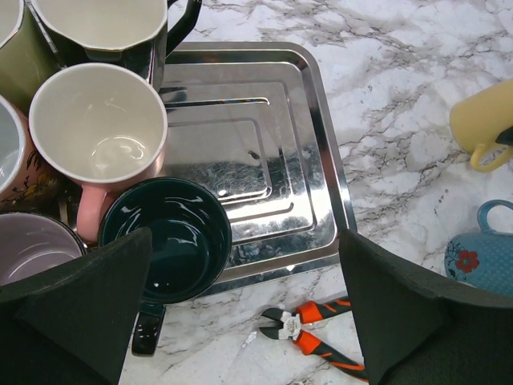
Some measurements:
<question>Is the tray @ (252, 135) within a radius of 9 centimetres around the gripper fingertips?</question>
<answer>no</answer>
<question>lateral delta fingertips to the pink mug @ (98, 119)</question>
<answer>12.3 centimetres left</answer>
<question>how much further does the gripper need to advance to be level with the teal mug @ (478, 261)</question>
<answer>8.6 centimetres</answer>
<question>Is the dark green mug @ (187, 222) right of the gripper or left of it?</question>
<answer>left</answer>
<question>how far the handle @ (310, 345) from gripper fingers</question>
<answer>20.4 centimetres</answer>
